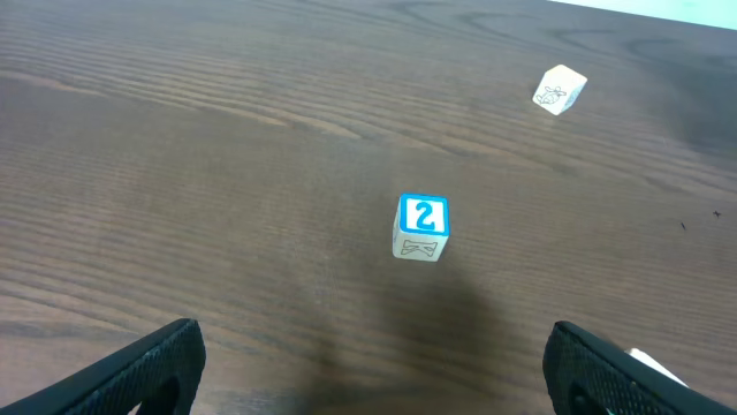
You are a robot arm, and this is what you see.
Q: What is the depth value of pixel (301, 361)?
A. 20.0 cm B. 31.4 cm
A: A
Q: What is the depth value of pixel (323, 135)?
A. 12.2 cm B. 30.7 cm C. 19.3 cm
A: B
Q: What is the depth value of pixel (714, 89)?
A. 40.8 cm B. 4.4 cm C. 19.3 cm D. 9.2 cm
A: A
Q: What is the depth value of pixel (326, 286)?
A. 33.6 cm B. 22.7 cm
A: B
Q: What is the depth value of pixel (480, 128)?
A. 33.0 cm B. 56.7 cm
A: A
